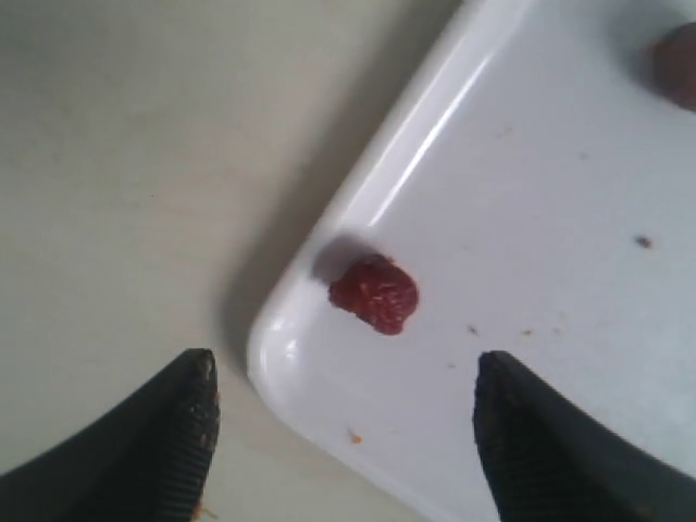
Give me the depth of the can at pixel x=544, y=381. Report lengths in centimetres. A rough figure will do. It may not be in the frame, in which case answer can't see it.
Answer: can't see it
Give the pixel coordinates of a red date. It may not be in the frame, in which case answer can't see it.
Answer: x=373, y=291
What's the depth of point x=456, y=27 in this frame? Report lengths in centimetres. A rough figure will do.
Answer: Approximately 17 cm
Find the tray and give the pixel. It may not be in the frame, in which case answer can't see it.
Answer: x=543, y=218
How far are point x=241, y=133 and point x=16, y=62 from each other? Report lengths in centimetres. A rough figure will do.
Answer: Approximately 9 cm
